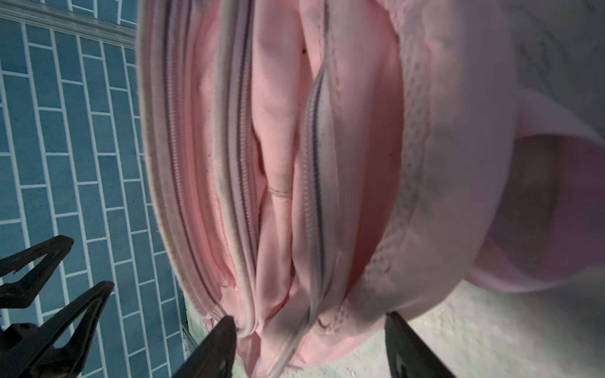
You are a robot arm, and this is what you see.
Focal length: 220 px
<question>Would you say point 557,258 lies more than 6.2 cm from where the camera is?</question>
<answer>Yep</answer>
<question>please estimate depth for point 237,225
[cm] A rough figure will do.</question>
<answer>11 cm</answer>
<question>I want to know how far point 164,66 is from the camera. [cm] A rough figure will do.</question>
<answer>11 cm</answer>
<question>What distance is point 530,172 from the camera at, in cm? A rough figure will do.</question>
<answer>9 cm</answer>
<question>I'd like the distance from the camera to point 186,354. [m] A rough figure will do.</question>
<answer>0.63 m</answer>
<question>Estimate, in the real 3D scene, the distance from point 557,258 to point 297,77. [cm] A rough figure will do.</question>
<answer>12 cm</answer>
